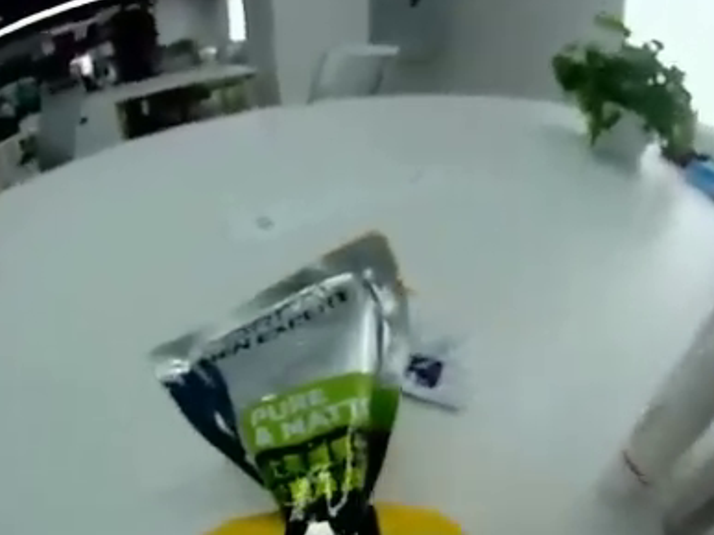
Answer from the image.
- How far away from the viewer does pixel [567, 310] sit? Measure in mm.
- Looks like 296 millimetres.
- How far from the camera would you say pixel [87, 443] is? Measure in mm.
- Depth: 178 millimetres.
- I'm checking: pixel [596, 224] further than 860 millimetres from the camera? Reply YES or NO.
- NO
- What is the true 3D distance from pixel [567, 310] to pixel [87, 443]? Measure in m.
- 0.367 metres
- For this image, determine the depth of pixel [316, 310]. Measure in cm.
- 11.9 centimetres.
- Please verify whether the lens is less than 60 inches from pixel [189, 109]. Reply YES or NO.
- NO
